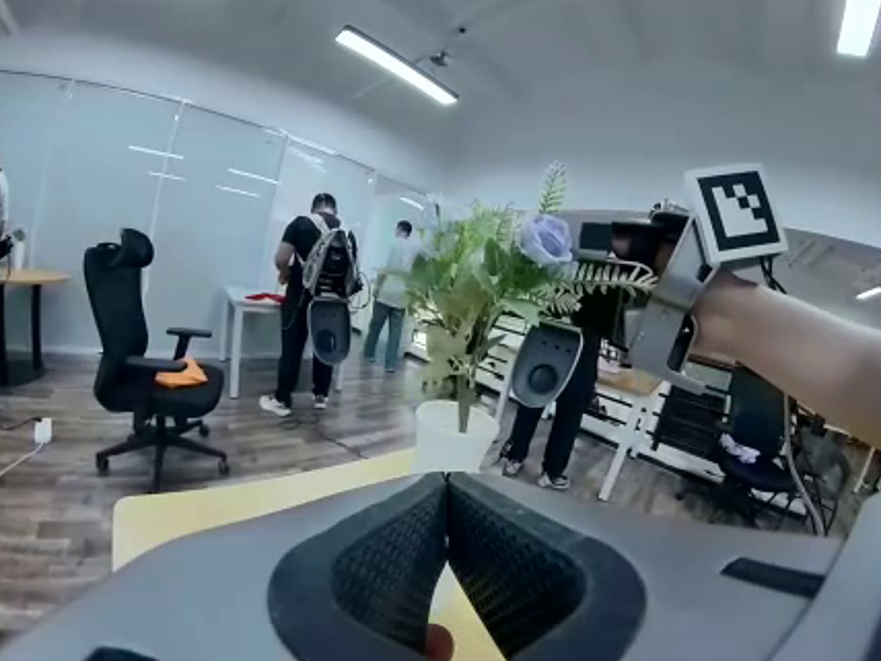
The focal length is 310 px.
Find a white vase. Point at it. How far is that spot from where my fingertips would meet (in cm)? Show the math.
Where the fingertips would meet: pixel (464, 464), depth ≈ 11.0 cm
White vase: pixel (439, 445), depth ≈ 27.2 cm
Forward = object depth − fingertip depth = 27.2 − 11.0 = 16.2 cm
Right of the fingertips ≈ -1.2 cm
Down from the fingertips ≈ 6.1 cm
Total distance = √(forward² + right² + down²) = √(16.2² + (-1.2)² + 6.1²) = 17.4 cm
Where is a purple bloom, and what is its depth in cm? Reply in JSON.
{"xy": [546, 237], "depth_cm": 21.4}
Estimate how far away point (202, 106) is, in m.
2.285
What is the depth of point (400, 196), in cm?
425.7
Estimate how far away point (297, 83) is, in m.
2.884
